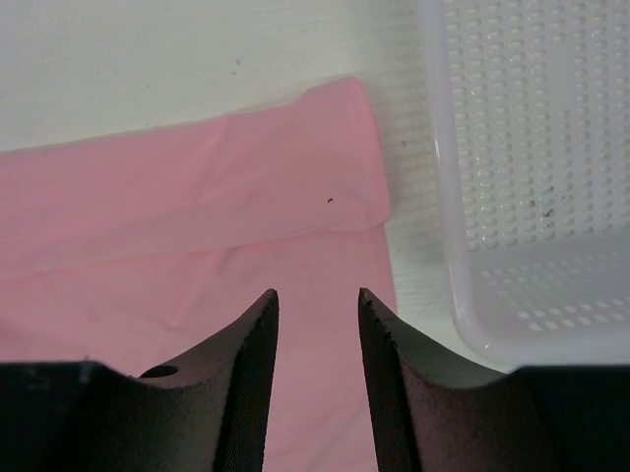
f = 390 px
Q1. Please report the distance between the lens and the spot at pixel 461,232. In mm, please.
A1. Around 210 mm.

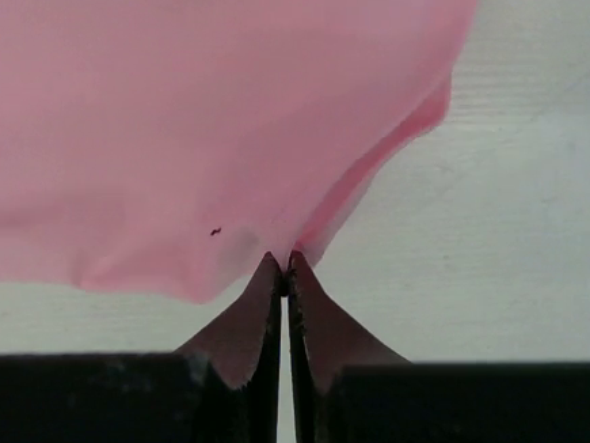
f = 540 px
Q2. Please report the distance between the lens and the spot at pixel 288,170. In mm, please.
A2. Around 212 mm.

